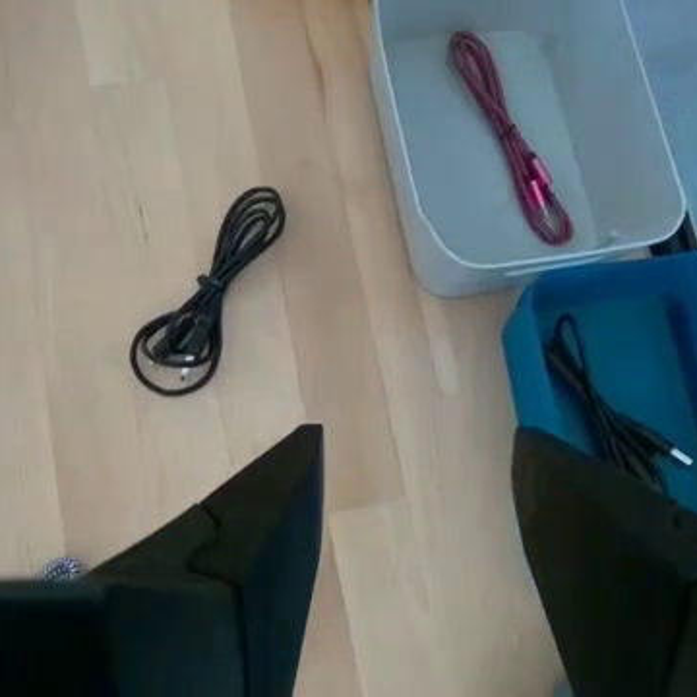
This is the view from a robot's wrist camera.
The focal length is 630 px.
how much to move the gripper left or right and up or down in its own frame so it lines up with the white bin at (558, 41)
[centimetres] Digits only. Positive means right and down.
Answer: [+11.5, -9.8]
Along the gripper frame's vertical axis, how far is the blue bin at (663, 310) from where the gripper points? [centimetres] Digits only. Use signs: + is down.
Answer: +6.3
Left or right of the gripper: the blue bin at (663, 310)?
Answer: right
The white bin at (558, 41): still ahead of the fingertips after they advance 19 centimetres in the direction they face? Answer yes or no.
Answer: yes
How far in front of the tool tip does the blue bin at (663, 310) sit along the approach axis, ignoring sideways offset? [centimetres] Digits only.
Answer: 28.4
